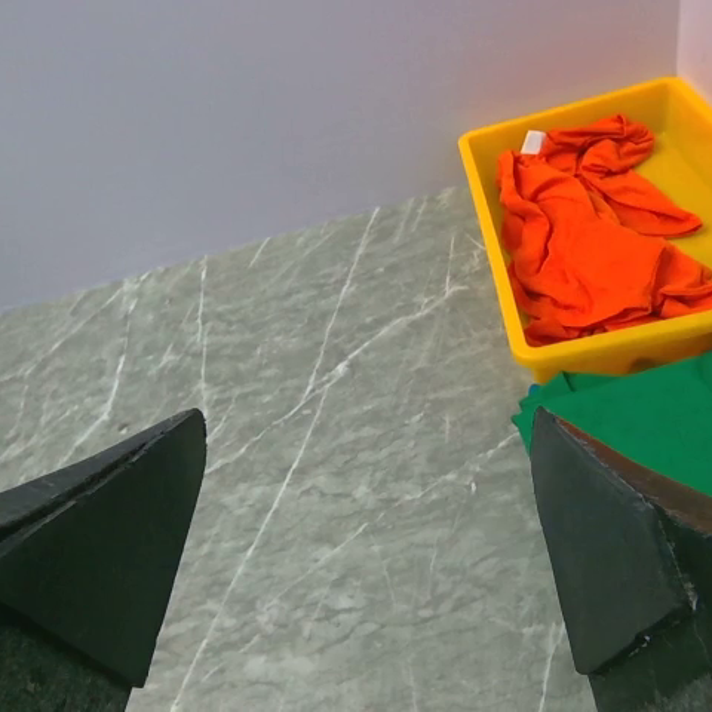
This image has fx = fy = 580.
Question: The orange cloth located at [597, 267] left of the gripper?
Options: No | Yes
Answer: No

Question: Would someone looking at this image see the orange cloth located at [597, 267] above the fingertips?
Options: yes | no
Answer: yes

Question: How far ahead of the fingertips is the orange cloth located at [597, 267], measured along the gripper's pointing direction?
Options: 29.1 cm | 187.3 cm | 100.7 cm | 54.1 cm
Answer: 29.1 cm

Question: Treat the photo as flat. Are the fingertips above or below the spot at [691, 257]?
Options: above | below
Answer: below

